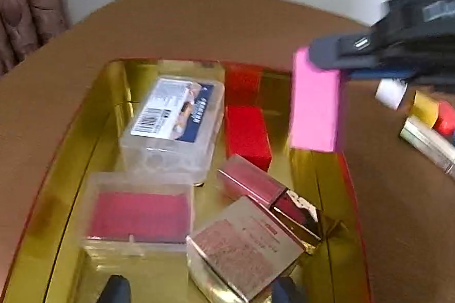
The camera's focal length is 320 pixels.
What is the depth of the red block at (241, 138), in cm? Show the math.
Physical span ≈ 3.2 cm
Opposite edges: (225, 138), (267, 138)
Span in pixels = 267 - 225 = 42 px
Distance = focal length × physical span / span in pixels = 320 × 3.2 / 42 = 24.4 cm
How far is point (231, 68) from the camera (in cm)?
24.4
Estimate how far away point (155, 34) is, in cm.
38.7
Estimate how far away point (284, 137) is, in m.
0.26
